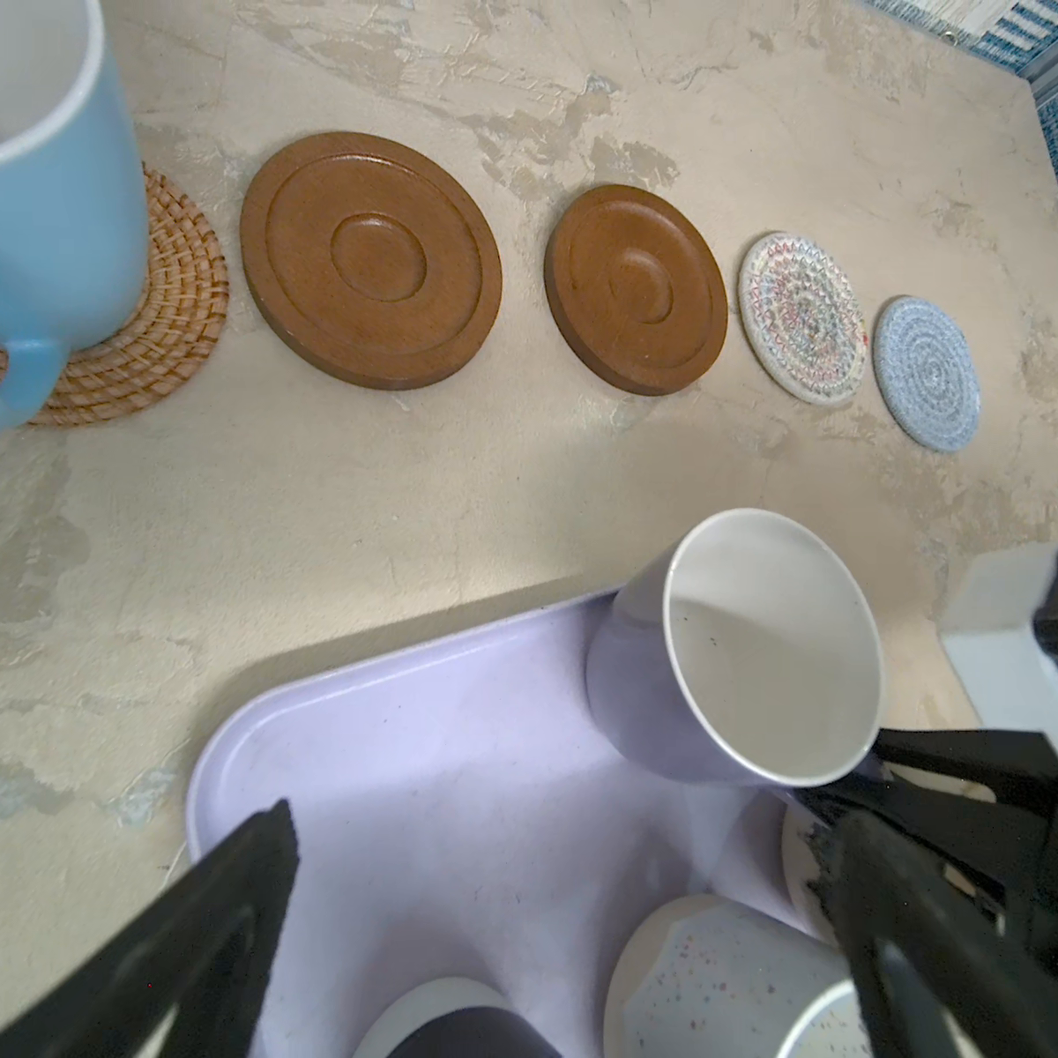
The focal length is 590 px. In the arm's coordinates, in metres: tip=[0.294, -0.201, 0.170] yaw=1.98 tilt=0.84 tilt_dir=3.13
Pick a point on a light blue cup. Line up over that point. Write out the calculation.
Light blue cup: at (11, 258)
Spot straight below the gripper: (393, 761)
Error right in the picture ≈ -0.112 m
Error up in the picture ≈ 0.118 m
Picture right, in the arm's axes = (cos(yaw), sin(yaw)) = (cos(1.98), sin(1.98)) = (-0.398, 0.917)
Picture up, in the arm's axes = (-sin(yaw), cos(yaw)) = (-0.917, -0.398)
Move = error right × picture right + error up × picture up = -0.112 × (-0.398, 0.917) + 0.118 × (-0.917, -0.398) = (-0.064, -0.150) m
New position = tip + move = (0.294, -0.201) + (-0.064, -0.150) = (0.230, -0.351) m
Distance to move = √((-0.064)² + (-0.150)²) = 0.163 m
Lined up before moving (within 0.02 m)? 0.163 ≥ 0.02, so no
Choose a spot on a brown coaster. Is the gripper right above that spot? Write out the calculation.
Brown coaster: at (369, 244)
Spot straight below the gripper: (393, 761)
Error right in the picture ≈ -0.027 m
Error up in the picture ≈ 0.200 m
Picture right, in the arm's axes = (cos(yaw), sin(yaw)) = (cos(1.98), sin(1.98)) = (-0.398, 0.917)
Picture up, in the arm's axes = (-sin(yaw), cos(yaw)) = (-0.917, -0.398)
Move = error right × picture right + error up × picture up = -0.027 × (-0.398, 0.917) + 0.200 × (-0.917, -0.398) = (-0.173, -0.104) m
New position = tip + move = (0.294, -0.201) + (-0.173, -0.104) = (0.121, -0.305) m
Distance to move = √((-0.173)² + (-0.104)²) = 0.202 m
Lined up (within 0.02 m)? 0.202 ≥ 0.02, so no
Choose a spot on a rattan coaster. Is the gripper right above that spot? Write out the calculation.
Rattan coaster: at (146, 361)
Spot straight below the gripper: (393, 761)
Error right in the picture ≈ -0.099 m
Error up in the picture ≈ 0.133 m
Picture right, in the arm's axes = (cos(yaw), sin(yaw)) = (cos(1.98), sin(1.98)) = (-0.398, 0.917)
Picture up, in the arm's axes = (-sin(yaw), cos(yaw)) = (-0.917, -0.398)
Move = error right × picture right + error up × picture up = -0.099 × (-0.398, 0.917) + 0.133 × (-0.917, -0.398) = (-0.083, -0.144) m
New position = tip + move = (0.294, -0.201) + (-0.083, -0.144) = (0.211, -0.345) m
Distance to move = √((-0.083)² + (-0.144)²) = 0.166 m
Lined up (within 0.02 m)? 0.166 ≥ 0.02, so no
